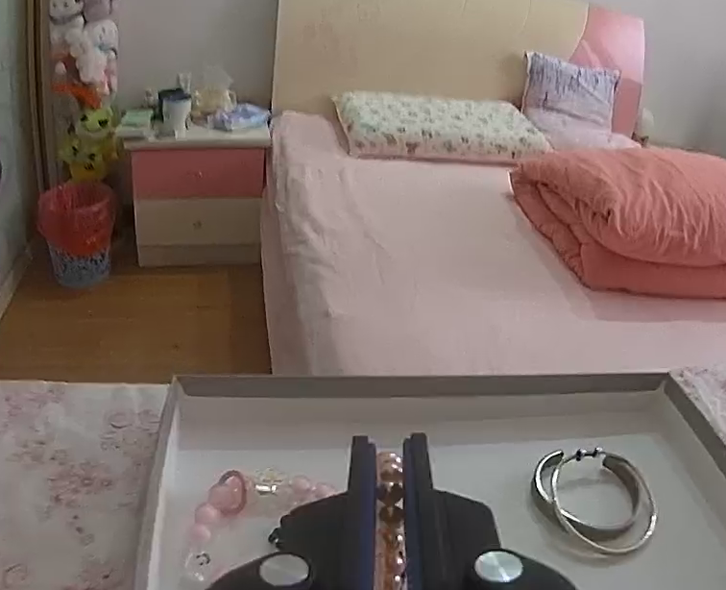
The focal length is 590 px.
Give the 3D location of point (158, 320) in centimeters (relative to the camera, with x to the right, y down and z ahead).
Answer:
(-61.3, 7.4, 170.0)

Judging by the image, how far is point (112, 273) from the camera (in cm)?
189.7

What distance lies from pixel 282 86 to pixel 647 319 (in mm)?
1466

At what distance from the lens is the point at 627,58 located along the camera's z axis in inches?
84.55

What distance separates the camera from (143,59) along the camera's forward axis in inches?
75.59

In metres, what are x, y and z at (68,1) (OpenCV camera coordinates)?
(-0.954, -0.944, 1.559)

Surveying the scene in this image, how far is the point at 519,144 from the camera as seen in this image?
69.94 inches

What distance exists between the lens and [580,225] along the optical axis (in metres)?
1.267

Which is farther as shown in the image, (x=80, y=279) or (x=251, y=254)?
(x=251, y=254)

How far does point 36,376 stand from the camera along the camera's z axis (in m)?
1.420

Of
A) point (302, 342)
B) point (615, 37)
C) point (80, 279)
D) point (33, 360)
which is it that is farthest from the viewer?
point (615, 37)

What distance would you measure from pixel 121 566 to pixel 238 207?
1.725 meters

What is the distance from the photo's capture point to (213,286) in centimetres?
188.6

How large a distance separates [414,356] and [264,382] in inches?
25.32

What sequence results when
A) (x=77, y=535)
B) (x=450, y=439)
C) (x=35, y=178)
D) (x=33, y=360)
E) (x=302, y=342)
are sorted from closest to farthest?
(x=77, y=535) → (x=450, y=439) → (x=302, y=342) → (x=33, y=360) → (x=35, y=178)

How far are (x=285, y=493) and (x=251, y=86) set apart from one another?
2.004 m

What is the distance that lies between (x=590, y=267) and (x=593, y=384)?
3.000ft

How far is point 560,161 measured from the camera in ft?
4.513

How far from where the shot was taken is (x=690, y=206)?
114.1cm

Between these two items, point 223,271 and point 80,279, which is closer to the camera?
point 80,279

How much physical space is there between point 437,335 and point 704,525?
0.725m

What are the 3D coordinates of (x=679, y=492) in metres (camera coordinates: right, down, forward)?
(0.197, 0.123, 0.317)

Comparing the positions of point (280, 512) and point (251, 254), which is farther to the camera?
point (251, 254)
